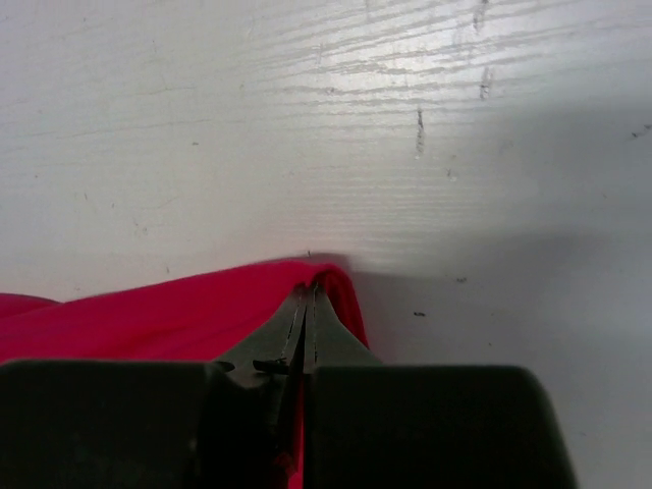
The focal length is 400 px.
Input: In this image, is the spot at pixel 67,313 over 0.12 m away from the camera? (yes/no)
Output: yes
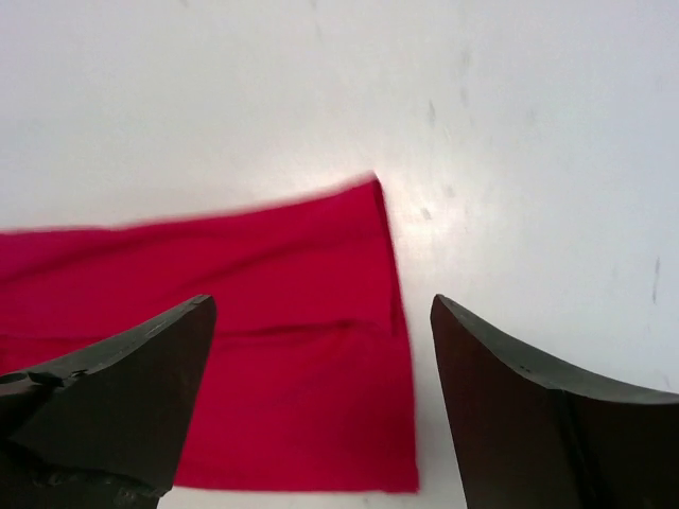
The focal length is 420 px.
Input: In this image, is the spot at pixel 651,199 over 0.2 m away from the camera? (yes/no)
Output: yes
